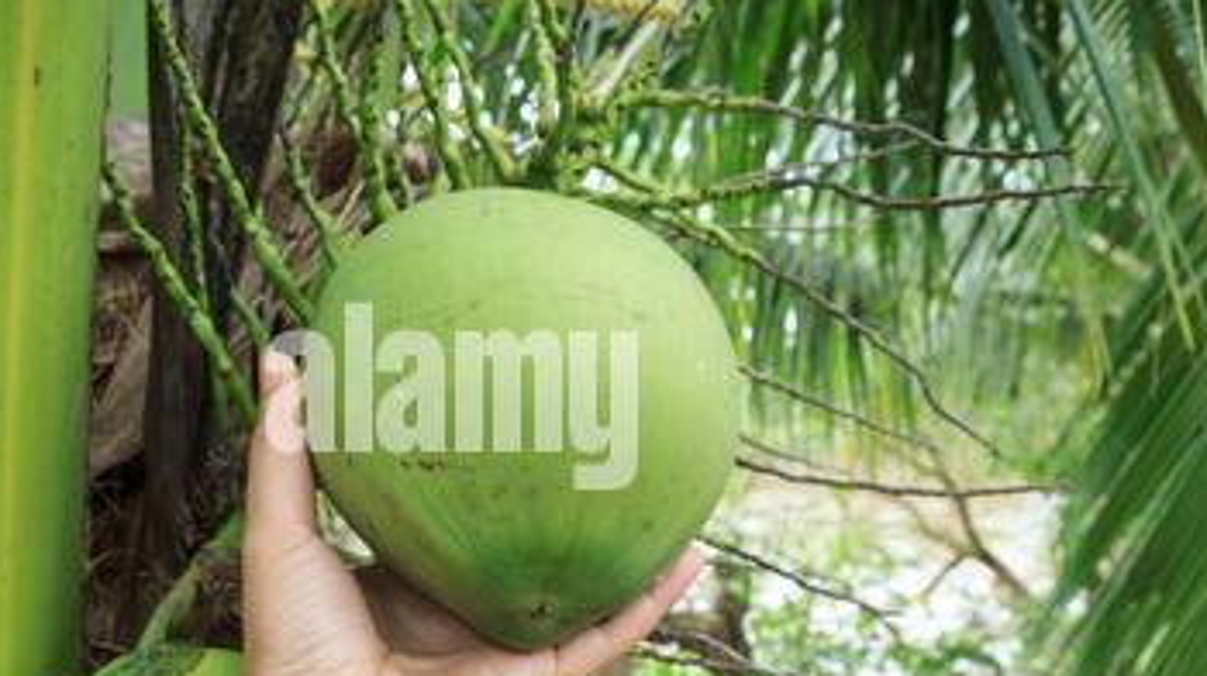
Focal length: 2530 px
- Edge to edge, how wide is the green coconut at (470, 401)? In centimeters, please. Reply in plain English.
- Measured across, the green coconut at (470, 401) comes to 14.8 cm.
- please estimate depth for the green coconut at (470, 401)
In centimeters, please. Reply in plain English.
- The estimated depth of the green coconut at (470, 401) from the camera is 86.9 cm.
